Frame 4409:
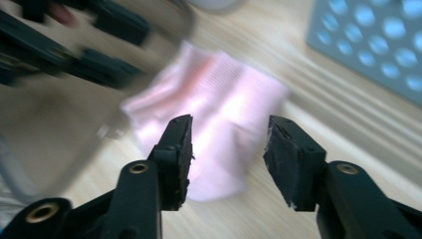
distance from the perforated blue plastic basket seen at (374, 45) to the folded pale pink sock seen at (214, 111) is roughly 10.8 centimeters
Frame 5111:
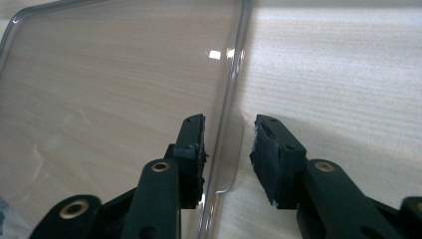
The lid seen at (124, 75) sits 16.6 centimeters from the camera.
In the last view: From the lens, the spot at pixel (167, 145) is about 13.2 centimeters away.
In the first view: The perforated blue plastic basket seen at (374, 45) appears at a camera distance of 12.4 centimeters.
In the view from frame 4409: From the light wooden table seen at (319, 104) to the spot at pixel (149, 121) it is 13.6 centimeters.
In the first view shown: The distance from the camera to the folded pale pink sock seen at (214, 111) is 16.9 centimeters.
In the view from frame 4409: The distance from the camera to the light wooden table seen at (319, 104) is 15.9 centimeters.
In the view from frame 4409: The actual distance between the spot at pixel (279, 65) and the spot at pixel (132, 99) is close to 12.9 centimeters.
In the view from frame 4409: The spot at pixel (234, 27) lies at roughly 19.1 centimeters from the camera.
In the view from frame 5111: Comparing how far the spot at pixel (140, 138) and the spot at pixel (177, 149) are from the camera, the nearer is the spot at pixel (177, 149).
